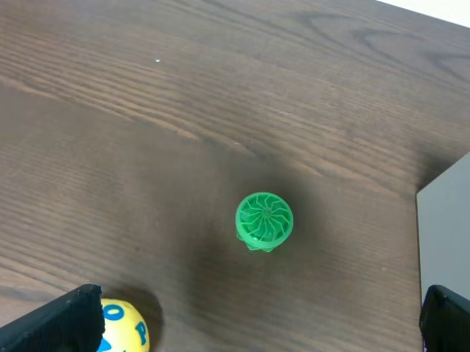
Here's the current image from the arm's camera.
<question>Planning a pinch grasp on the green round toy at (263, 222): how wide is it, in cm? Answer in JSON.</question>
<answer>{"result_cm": 5.1}</answer>
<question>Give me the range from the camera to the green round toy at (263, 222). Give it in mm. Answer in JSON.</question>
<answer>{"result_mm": 294}</answer>
